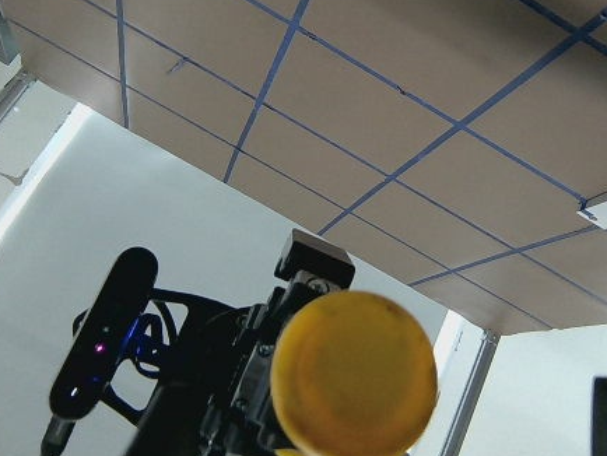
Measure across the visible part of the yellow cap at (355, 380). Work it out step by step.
Actual size: about 3.6 cm
Edge pixels: (271, 388), (436, 374)
Size in pixels = sqrt((436 - 271)^2 + (388 - 374)^2) = 166 px
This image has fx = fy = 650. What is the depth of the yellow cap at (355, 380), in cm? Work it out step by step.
Distance from the camera = focal length * actual size / size in pixels = 650 * 3.6 / 166 = 14.1 cm
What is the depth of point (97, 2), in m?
0.96
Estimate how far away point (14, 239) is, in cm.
232.9
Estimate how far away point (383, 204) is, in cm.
114.4
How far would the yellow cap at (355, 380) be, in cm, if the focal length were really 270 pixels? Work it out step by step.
Distance from the camera = focal length * actual size / size in pixels = 270 * 3.6 / 166 = 5.9 cm
